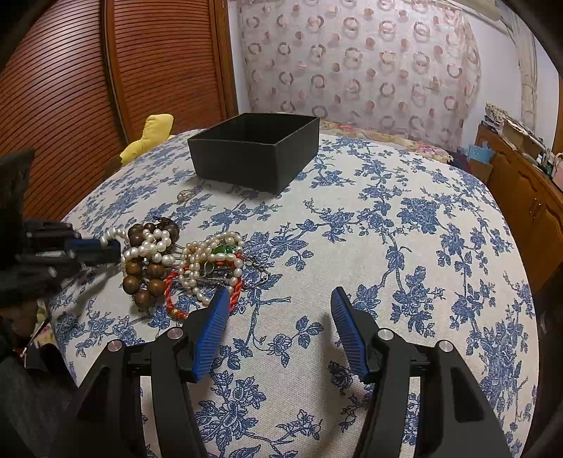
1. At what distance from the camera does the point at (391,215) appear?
195 mm
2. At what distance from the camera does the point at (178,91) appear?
836 mm
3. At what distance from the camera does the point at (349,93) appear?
1593 mm
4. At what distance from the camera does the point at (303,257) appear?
166 mm
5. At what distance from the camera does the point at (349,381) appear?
98 mm
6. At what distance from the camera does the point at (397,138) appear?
1107 mm
